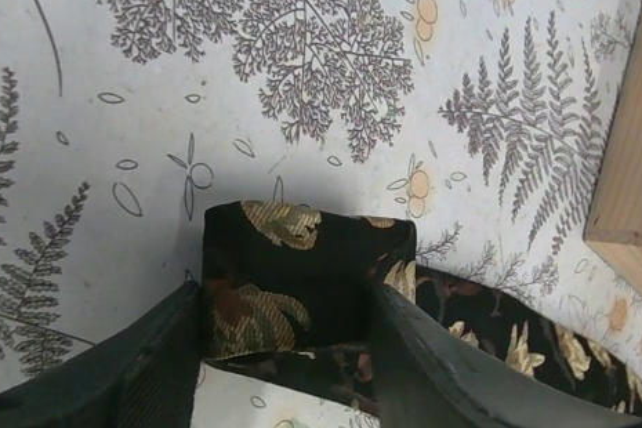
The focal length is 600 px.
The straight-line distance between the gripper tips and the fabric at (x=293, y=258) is 13mm.
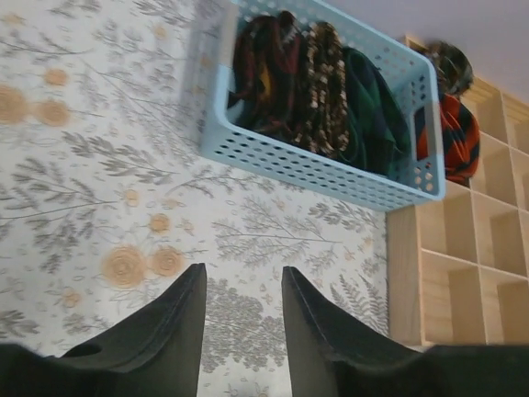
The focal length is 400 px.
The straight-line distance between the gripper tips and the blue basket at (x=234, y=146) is 264mm.
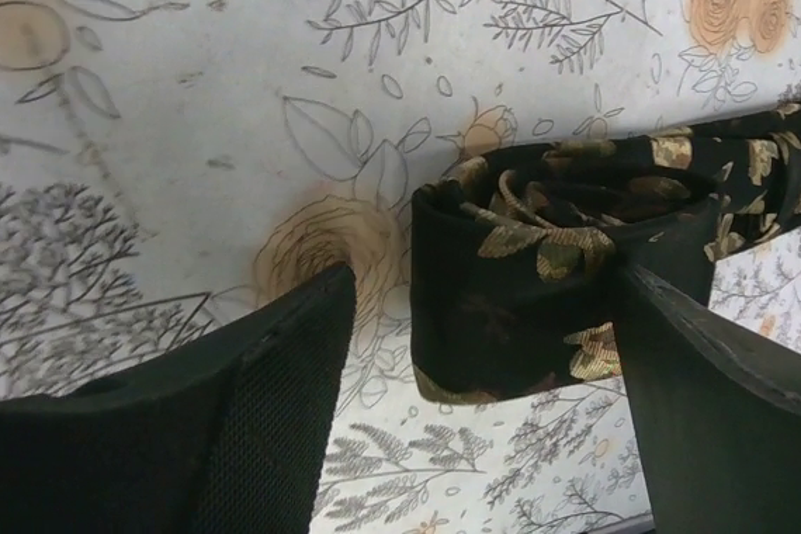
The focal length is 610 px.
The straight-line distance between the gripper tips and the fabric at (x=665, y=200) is 57mm.
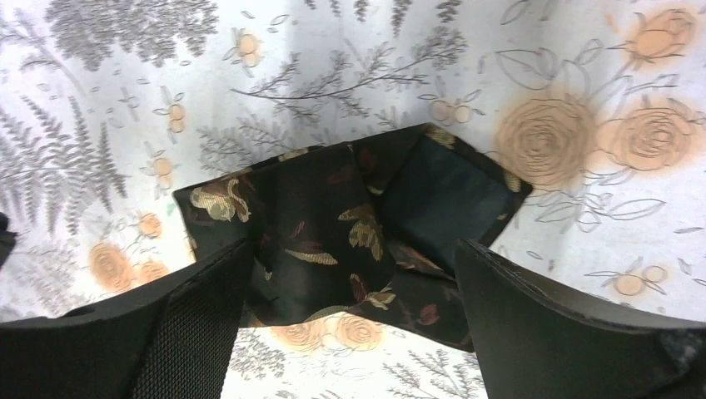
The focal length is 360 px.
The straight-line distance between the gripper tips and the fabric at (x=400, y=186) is 45mm.
